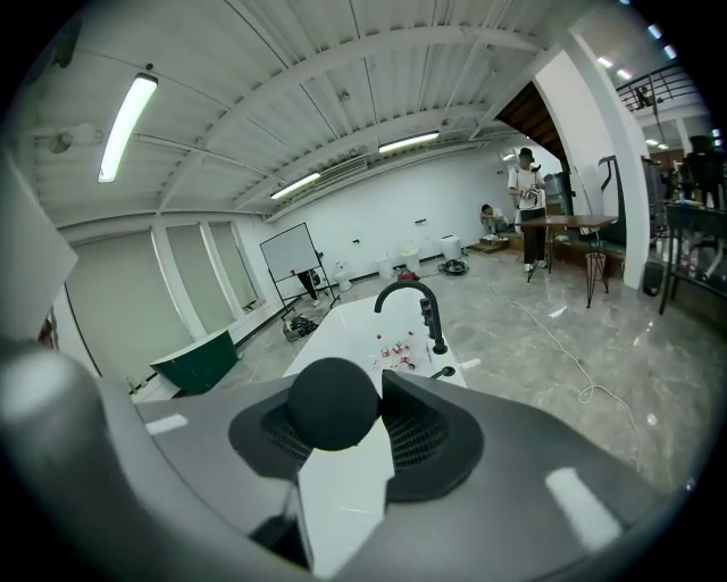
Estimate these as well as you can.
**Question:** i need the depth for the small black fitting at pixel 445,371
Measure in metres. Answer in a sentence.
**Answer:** The distance between the camera and the small black fitting at pixel 445,371 comes out to 0.48 m.

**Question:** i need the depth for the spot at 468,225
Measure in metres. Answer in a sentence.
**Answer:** The image puts the spot at 468,225 at a depth of 4.00 m.

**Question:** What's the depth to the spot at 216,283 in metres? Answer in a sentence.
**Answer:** Along the camera's viewing axis, the spot at 216,283 is 2.90 m out.

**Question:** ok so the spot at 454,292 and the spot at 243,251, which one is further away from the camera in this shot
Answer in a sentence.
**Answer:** Seen from the camera, of the spot at 454,292 and the spot at 243,251 the further one is the spot at 243,251.

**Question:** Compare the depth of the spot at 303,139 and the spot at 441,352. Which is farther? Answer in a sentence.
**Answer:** Of the spot at 303,139 and the spot at 441,352, the one farther from the camera is the spot at 303,139.

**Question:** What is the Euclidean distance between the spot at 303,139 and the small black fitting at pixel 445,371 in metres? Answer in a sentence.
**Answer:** Measured point to point, the spot at 303,139 and the small black fitting at pixel 445,371 are 3.43 m apart.

